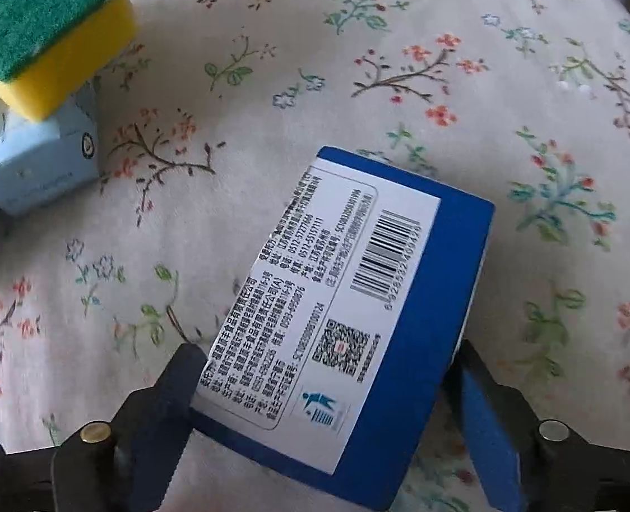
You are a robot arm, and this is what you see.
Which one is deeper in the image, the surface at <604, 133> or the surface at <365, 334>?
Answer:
The surface at <604, 133>
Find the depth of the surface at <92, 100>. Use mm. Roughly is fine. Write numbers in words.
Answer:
One hundred thirty-four millimetres
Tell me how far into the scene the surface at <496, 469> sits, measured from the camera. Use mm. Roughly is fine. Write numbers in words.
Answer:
Seventy millimetres
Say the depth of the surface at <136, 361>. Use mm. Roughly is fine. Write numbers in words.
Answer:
One hundred fourteen millimetres
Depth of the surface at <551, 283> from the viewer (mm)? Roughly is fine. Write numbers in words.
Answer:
One hundred six millimetres
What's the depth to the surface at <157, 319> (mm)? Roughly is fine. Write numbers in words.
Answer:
One hundred eighteen millimetres
